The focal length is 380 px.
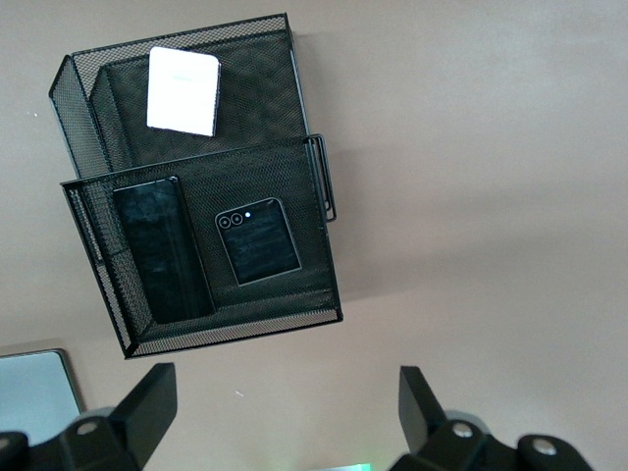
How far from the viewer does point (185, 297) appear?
415mm

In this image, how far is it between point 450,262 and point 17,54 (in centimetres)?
64.1

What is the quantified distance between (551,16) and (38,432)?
96.6cm

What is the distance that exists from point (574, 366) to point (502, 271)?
0.714 ft

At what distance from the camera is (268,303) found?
471 mm

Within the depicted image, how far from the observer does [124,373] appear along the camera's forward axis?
593 mm

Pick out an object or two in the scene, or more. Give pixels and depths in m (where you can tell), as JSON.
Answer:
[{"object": "black mesh two-tier basket", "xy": [236, 329]}, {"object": "small squarish black phone", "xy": [258, 240], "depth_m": 0.405}, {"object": "pale lavender phone", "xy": [183, 89], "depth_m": 0.415}, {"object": "long black phone", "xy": [161, 250], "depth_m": 0.400}]

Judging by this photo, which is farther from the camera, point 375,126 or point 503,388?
point 503,388

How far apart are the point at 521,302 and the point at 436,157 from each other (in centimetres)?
26.6

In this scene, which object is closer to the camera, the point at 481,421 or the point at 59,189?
the point at 59,189

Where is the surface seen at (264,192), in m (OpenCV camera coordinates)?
(-0.055, -0.046, 0.398)

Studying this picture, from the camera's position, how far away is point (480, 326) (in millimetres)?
589

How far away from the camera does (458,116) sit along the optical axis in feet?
1.668

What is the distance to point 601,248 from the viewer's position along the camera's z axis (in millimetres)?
561

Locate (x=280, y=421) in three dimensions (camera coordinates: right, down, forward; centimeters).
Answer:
(-6.0, 30.5, 62.6)

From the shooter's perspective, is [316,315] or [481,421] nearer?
[316,315]

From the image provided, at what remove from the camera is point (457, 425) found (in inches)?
4.21

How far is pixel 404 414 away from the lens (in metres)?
0.141
